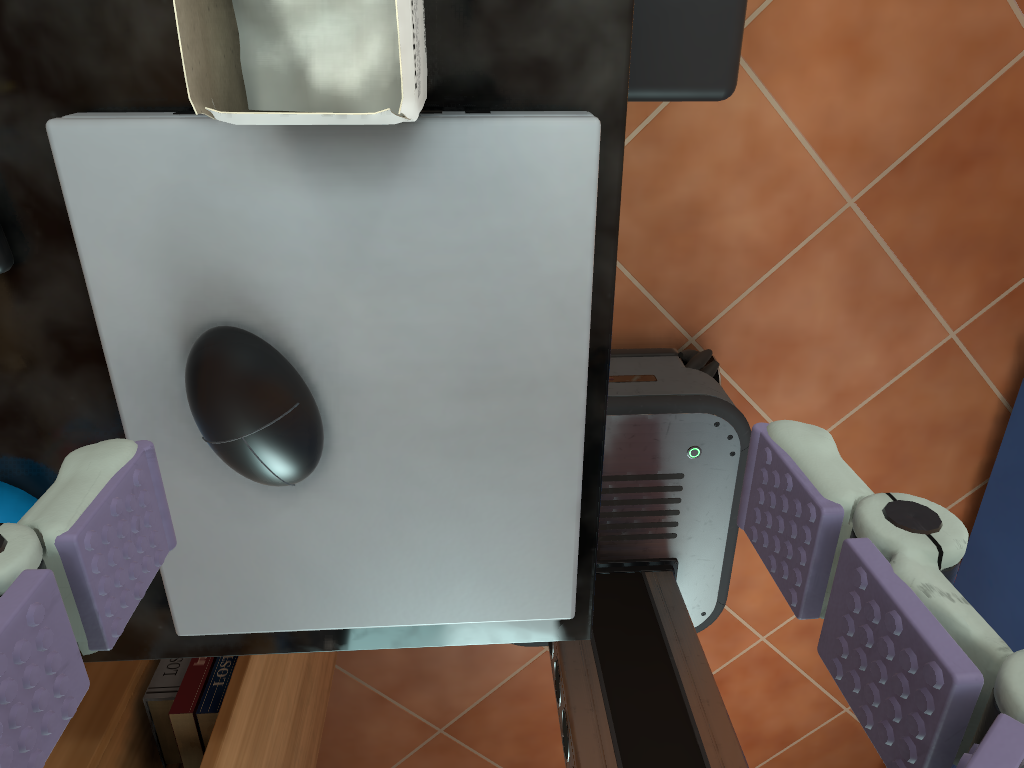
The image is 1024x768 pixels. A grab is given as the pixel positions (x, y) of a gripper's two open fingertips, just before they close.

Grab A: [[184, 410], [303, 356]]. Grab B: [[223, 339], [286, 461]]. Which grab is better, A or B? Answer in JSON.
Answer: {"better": "A", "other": "too_narrow"}

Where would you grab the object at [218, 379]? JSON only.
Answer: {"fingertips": [[186, 422], [330, 387]]}

